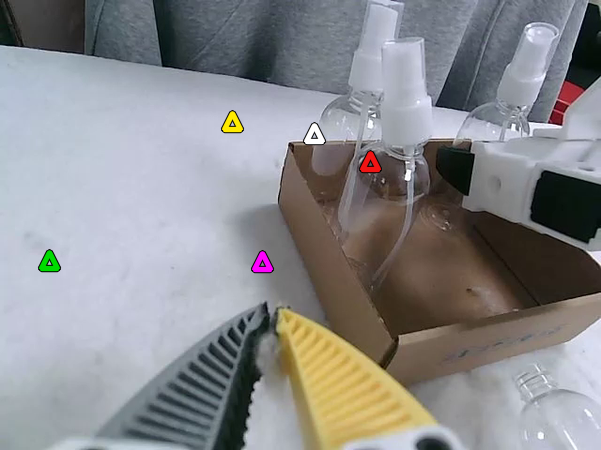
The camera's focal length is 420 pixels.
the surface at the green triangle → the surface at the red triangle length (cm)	19.0
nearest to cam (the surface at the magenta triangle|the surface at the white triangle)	surface at the magenta triangle
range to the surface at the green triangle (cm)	24.4
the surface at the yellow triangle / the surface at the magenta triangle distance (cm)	16.9
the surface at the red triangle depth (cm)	21.2
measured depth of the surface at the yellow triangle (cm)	38.9
